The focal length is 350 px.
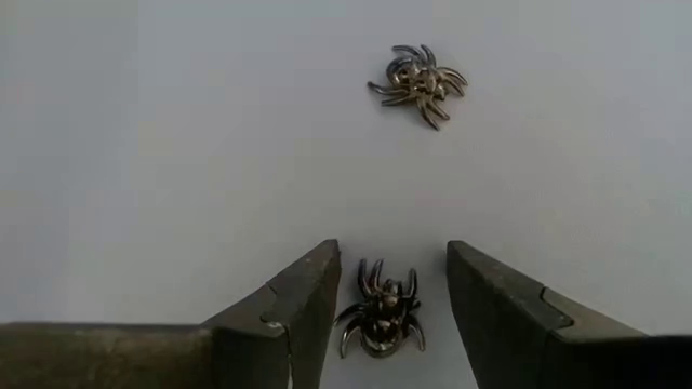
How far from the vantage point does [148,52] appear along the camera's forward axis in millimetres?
121

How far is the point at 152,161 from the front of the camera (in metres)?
0.113

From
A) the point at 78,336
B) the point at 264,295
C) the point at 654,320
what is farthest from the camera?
the point at 654,320

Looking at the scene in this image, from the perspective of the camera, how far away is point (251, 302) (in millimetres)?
67

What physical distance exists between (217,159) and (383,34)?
71mm

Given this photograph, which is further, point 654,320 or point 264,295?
point 654,320

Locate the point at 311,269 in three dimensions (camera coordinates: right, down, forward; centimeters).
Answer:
(-0.9, 1.7, 8.2)

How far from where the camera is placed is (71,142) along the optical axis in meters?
0.114

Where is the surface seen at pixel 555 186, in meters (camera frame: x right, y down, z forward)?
(0.066, -0.004, 0.112)

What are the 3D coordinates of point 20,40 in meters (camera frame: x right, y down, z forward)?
(-0.115, -0.055, 0.121)

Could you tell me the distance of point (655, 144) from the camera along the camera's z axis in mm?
115

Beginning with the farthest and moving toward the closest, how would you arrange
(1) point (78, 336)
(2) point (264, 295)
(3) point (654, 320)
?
(3) point (654, 320), (2) point (264, 295), (1) point (78, 336)

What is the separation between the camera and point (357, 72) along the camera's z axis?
0.393 ft

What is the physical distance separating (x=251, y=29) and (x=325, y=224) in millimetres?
74

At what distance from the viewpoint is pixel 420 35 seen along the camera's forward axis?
0.402 ft

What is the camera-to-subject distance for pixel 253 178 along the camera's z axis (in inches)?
4.42

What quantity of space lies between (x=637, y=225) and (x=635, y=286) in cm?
1.9

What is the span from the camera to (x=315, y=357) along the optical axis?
77mm

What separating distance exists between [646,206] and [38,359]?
0.487 ft

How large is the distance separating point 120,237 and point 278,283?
6.6 centimetres

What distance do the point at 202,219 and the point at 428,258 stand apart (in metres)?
0.071

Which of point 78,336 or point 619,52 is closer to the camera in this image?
point 78,336

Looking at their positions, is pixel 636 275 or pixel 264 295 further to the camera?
pixel 636 275
